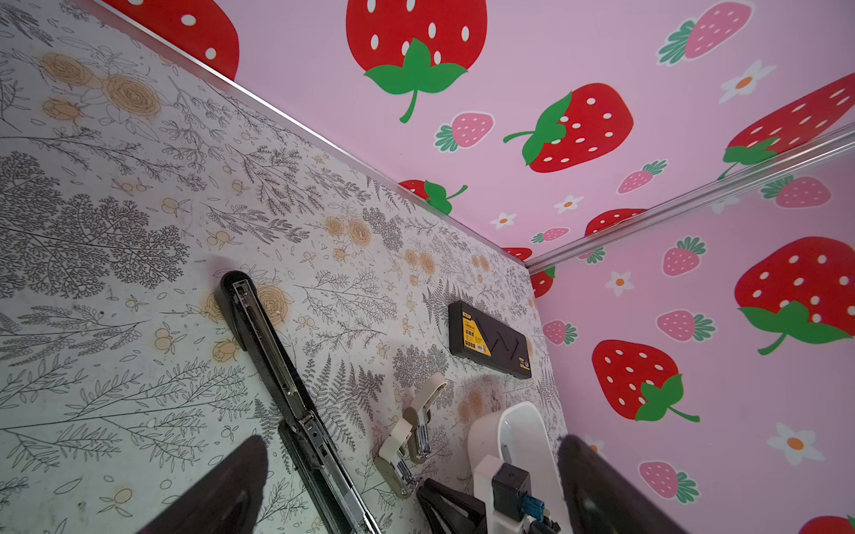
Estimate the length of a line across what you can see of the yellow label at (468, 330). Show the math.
Actual size: about 6.0 cm
Edges: (463, 319), (478, 351)
Size in pixels = sqrt((478 - 463)^2 + (351 - 319)^2) = 35 px
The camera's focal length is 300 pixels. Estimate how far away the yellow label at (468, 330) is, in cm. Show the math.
Depth = focal length * actual size / size in pixels = 300 * 6.0 / 35 = 51.4 cm
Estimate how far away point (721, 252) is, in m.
0.66
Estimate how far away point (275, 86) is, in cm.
39.8
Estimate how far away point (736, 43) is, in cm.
41.4
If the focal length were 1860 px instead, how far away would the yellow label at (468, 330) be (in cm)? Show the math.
Depth = focal length * actual size / size in pixels = 1860 * 6.0 / 35 = 318.9 cm
